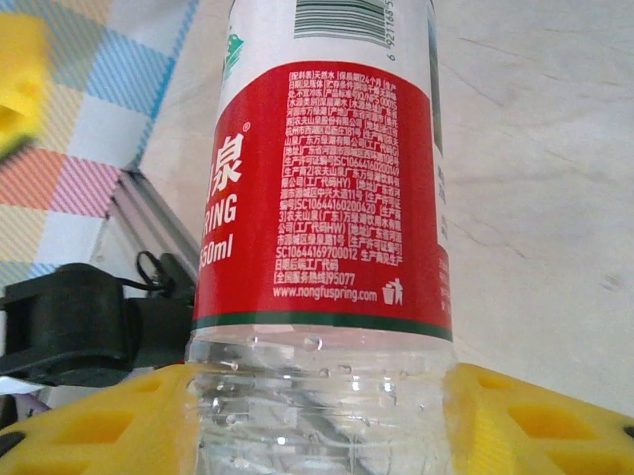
**Question:** I'd like the distance from the camera to the red label at 328,178.
a: 16 millimetres
b: 72 millimetres
c: 27 millimetres
d: 44 millimetres
**Answer:** b

**Question:** How much distance separates the camera from point 45,437?
a: 213 millimetres
b: 33 millimetres
c: 62 millimetres
d: 115 millimetres
**Answer:** c

**Question:** How far does point 423,183 sit from the red label at 328,178?
**Answer:** 21 millimetres

**Question:** Between point 45,437 and point 620,19, how far is it?
a: 791 millimetres
b: 1386 millimetres
c: 257 millimetres
d: 451 millimetres
**Answer:** c

